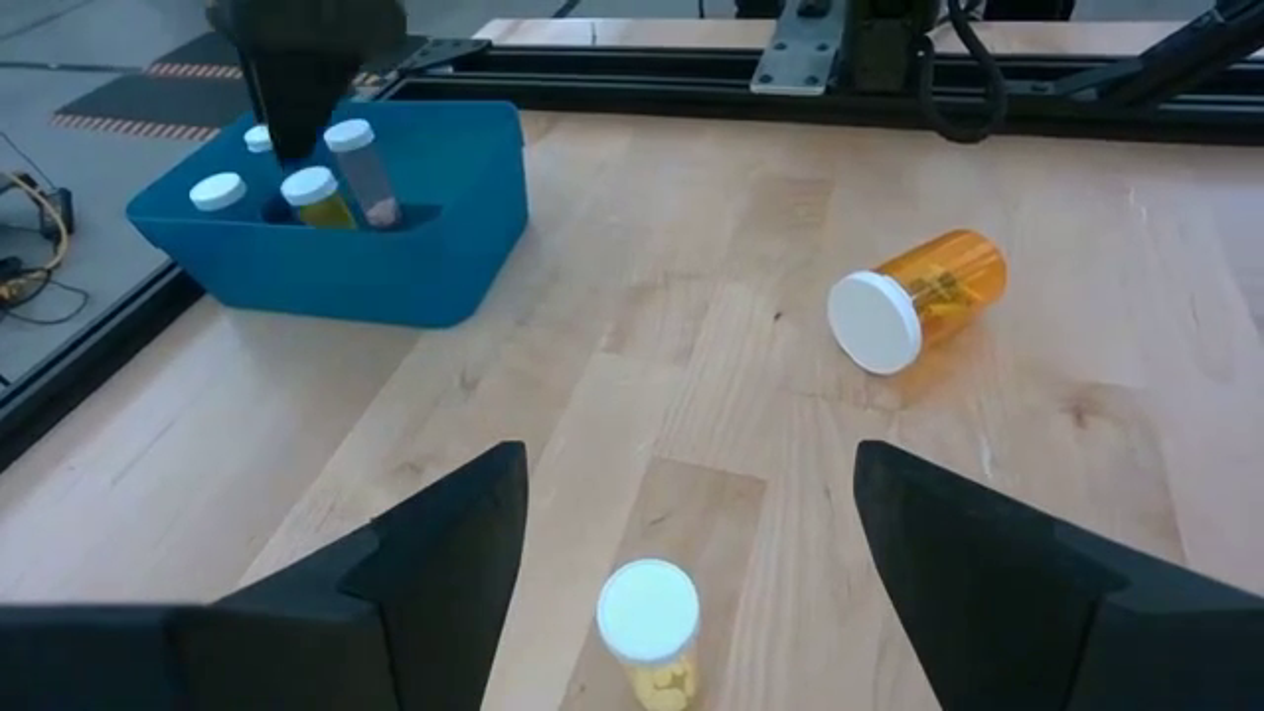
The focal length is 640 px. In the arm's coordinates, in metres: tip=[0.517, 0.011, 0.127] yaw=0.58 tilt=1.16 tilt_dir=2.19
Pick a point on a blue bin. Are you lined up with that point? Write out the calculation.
Blue bin: pixel (409, 275)
Where the gripper would land if lowered vertically: (705, 634)
Gap right in the picture ≈ -0.128 m
Gap up in the picture ≈ 0.183 m
Picture right, in the arm's axes = (cos(yaw), sin(yaw)) = (cos(0.58), sin(0.58)) = (0.836, 0.548)
Picture up, in the arm's axes = (-sin(yaw), cos(yaw)) = (-0.548, 0.836)
Move = gap right × picture right + gap up × picture up = -0.128 × (0.836, 0.548) + 0.183 × (-0.548, 0.836) = (-0.207, 0.083) m
Target = tip + move = (0.517, 0.011) + (-0.207, 0.083) = (0.310, 0.094) m
Distance to move = √((-0.207)² + 0.083²) = 0.223 m
Lined up (within 0.02 m)? 0.223 ≥ 0.02, so no
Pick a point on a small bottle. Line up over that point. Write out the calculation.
Small bottle: pixel (901, 305)
Where the gripper would land if lowered vertically: (705, 634)
Gap right in the picture ≈ 0.087 m
Gap up in the picture ≈ 0.131 m
Picture right, in the arm's axes = (cos(yaw), sin(yaw)) = (cos(0.58), sin(0.58)) = (0.836, 0.548)
Picture up, in the arm's axes = (-sin(yaw), cos(yaw)) = (-0.548, 0.836)
Move = gap right × picture right + gap up × picture up = 0.087 × (0.836, 0.548) + 0.131 × (-0.548, 0.836) = (0.001, 0.157) m
Target = tip + move = (0.517, 0.011) + (0.001, 0.157) = (0.518, 0.168) m
Distance to move = √(0.001² + 0.157²) = 0.157 m
Lined up to begin with (within 0.02 m)? 0.157 ≥ 0.02, so no
